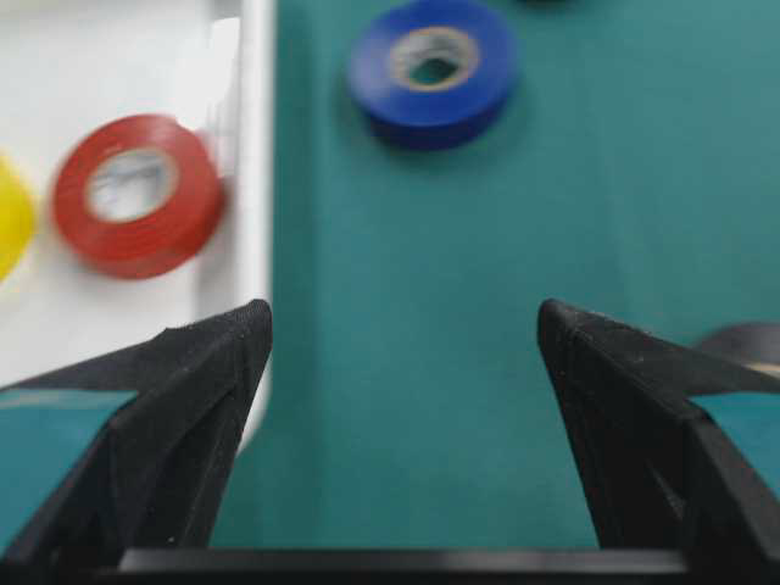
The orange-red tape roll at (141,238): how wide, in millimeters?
Approx. 69mm
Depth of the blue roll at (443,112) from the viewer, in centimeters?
Approx. 33.3cm
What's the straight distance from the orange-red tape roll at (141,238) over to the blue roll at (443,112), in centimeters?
Approx. 13.7cm
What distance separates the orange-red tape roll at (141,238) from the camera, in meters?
Approx. 0.321m
